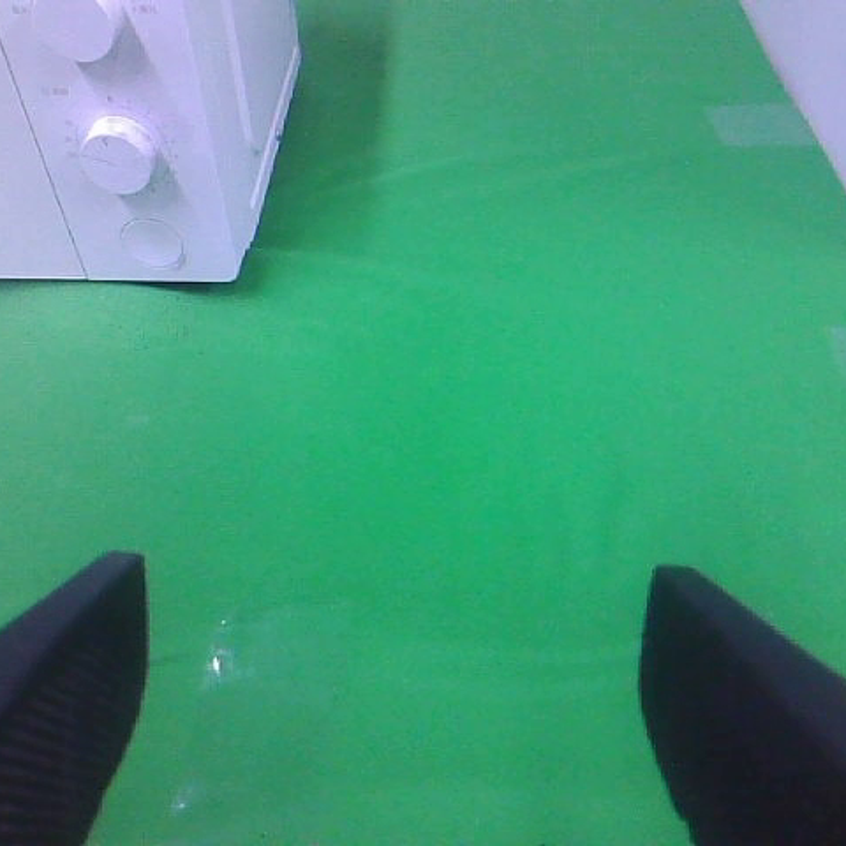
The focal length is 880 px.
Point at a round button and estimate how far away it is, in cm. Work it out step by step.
Pixel: (150, 238)
Edge pixels: (124, 244), (182, 244)
Size in the image = 182 − 124 = 58 px
Real size ≈ 3.3 cm
Distance from the camera = focal length × real size ÷ size in the image = 880 × 3.3 ÷ 58 = 50.1 cm
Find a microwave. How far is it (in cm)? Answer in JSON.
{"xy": [29, 140], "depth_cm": 46.2}
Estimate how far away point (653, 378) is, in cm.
49.6
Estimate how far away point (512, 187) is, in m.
0.616
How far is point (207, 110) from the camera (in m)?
0.452
